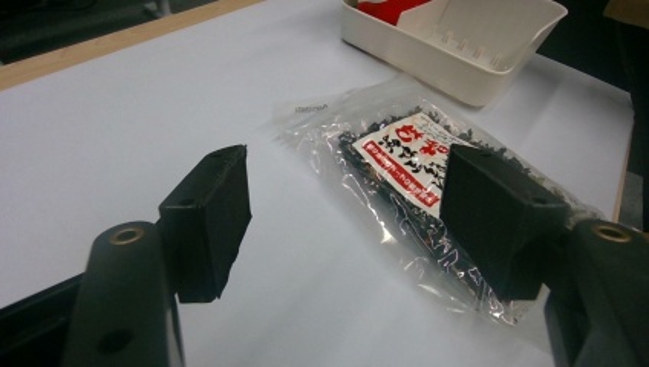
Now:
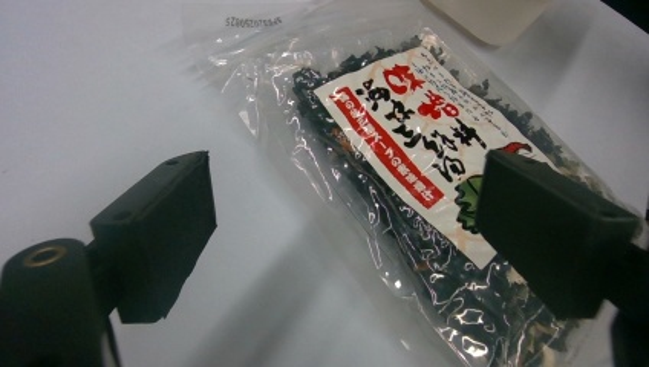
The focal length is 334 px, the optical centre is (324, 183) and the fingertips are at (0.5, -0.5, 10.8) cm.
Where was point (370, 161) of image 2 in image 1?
[391, 182]
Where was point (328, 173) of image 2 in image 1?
[365, 190]
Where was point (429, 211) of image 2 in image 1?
[431, 208]
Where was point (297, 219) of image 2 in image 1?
[349, 219]
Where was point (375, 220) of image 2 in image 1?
[395, 214]
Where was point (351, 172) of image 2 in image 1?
[379, 189]
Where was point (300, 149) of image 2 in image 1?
[347, 176]
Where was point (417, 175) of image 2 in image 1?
[421, 188]
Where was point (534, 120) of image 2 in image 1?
[508, 152]
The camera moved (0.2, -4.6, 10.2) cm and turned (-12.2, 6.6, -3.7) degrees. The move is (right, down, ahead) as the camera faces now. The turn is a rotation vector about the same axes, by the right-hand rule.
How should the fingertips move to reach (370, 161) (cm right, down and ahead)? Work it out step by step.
Same point in image 1: (391, 182)
Lens distortion: small
Without the rotation = (391, 182) rotated by (12.2, -6.6, 3.7) degrees = (355, 113)
Shift in y = 113 - 161 = -48 px
Pixels from centre = 113 - 183 = -70 px
Depth = (focal length * move down - pixels from centre * move ahead) / shift = (334 * (-4.6) - (-70) * 10.2) / (-48) = (-1536.4 - (-714)) / (-48) = -822.4 / (-48) = 17.1 cm
Right of the camera = (x - centre x) * depth / focal length = (370 - 324) * 17.1 / 334 = 2.4 cm
Down from the camera = (y - centre y) * depth / focal length = (161 - 183) * 17.1 / 334 = -1.1 cm
Offset = (right, down, depth) - fingertips = (2.4, -1.1, 17.1) - (0.5, -0.5, 10.8) = (1.9, -0.6, 6.3) cm
Would the fingertips close on that exact spot? no
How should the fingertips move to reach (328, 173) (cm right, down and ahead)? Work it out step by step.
Same point in image 1: (365, 190)
Lens distortion: small
Without the rotation = (365, 190) rotated by (12.2, -6.6, 3.7) degrees = (328, 120)
Shift in y = 120 - 173 = -53 px
Pixels from centre = 120 - 183 = -63 px
Depth = (focal length * move down - pixels from centre * move ahead) / shift = (334 * (-4.6) - (-63) * 10.2) / (-53) = (-1536.4 - (-642.6)) / (-53) = -893.8 / (-53) = 16.9 cm
Right of the camera = (x - centre x) * depth / focal length = (328 - 324) * 16.9 / 334 = 0.2 cm
Down from the camera = (y - centre y) * depth / focal length = (173 - 183) * 16.9 / 334 = -0.5 cm
Offset = (right, down, depth) - fingertips = (0.2, -0.5, 16.9) - (0.5, -0.5, 10.8) = (-0.3, 0.0, 6.1) cm
Would the fingertips close on that exact spot? no
